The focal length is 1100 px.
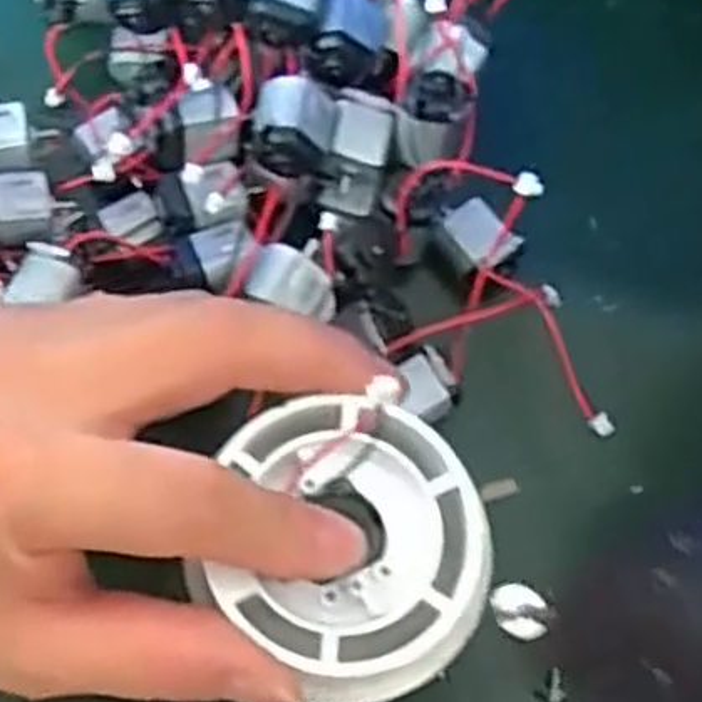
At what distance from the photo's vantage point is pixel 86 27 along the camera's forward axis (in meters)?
0.313

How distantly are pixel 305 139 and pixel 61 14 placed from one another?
0.292 ft

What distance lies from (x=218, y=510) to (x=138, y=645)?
3.5cm

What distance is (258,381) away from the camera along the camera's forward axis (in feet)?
0.696

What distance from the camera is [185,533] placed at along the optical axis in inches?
7.53

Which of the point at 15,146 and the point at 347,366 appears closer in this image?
the point at 347,366

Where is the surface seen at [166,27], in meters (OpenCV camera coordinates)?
(-0.052, -0.091, 0.304)

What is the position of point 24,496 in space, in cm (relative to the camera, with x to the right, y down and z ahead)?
(-5.6, 2.5, 18.3)

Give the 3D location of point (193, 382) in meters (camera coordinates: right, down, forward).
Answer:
(-0.030, 0.006, 0.207)

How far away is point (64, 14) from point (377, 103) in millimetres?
96

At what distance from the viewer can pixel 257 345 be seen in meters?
0.207

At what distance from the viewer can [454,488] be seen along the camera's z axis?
8.57 inches

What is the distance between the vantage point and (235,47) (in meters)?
0.306

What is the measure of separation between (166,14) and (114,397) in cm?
14.0

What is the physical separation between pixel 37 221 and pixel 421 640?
0.154 meters

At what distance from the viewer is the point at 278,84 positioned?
288 millimetres

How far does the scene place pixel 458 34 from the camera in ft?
0.969

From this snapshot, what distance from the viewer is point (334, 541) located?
0.211 metres
